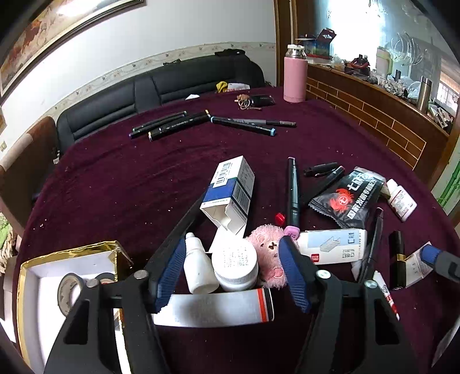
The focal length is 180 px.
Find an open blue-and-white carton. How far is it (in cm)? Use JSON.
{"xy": [230, 196], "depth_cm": 15.9}
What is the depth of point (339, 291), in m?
0.057
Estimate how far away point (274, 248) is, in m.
0.138
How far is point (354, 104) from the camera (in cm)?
67.5
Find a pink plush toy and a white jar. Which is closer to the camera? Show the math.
Pink plush toy: pixel (268, 253), depth ~ 13.6 cm
White jar: pixel (237, 265), depth ~ 10.3 cm
Compare the depths: 10.3 < 13.6
Closer: white jar
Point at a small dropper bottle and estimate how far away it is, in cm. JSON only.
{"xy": [198, 267], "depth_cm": 13.6}
